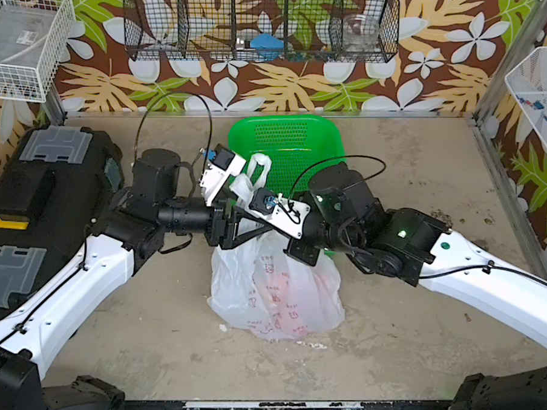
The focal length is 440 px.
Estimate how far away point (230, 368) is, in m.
0.826
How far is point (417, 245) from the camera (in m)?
0.516
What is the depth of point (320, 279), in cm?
82.9
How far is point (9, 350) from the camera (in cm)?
42.6
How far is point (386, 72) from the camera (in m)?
1.167
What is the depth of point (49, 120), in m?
1.244
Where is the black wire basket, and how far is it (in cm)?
(219, 12), 100.1 cm
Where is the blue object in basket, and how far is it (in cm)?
(267, 45), 96.8 cm
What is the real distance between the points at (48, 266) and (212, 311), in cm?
29.2
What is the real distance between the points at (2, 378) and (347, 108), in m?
1.055
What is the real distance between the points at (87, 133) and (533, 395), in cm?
86.9
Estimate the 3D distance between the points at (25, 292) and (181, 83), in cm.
65.4
